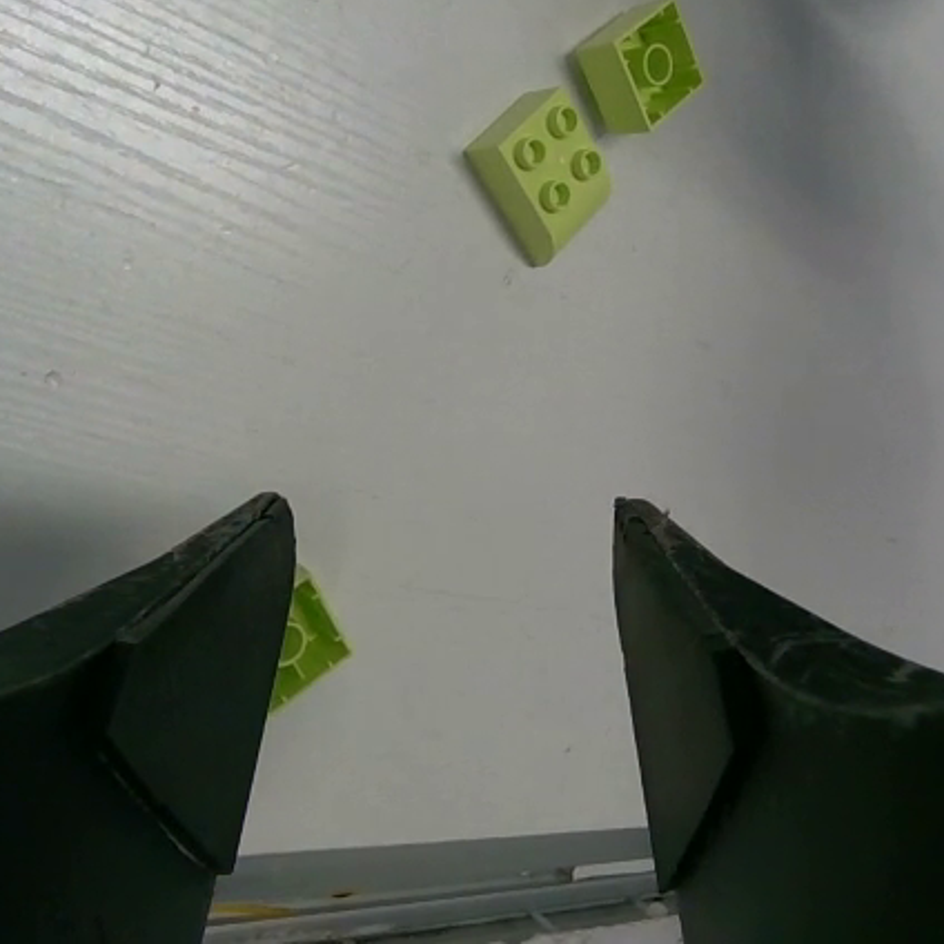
The side of the gripper that the green brick seen at (x=539, y=165) is on is the right.
The along-axis distance from the fingertips to the green brick seen at (x=539, y=165) works out to 5.8 in.
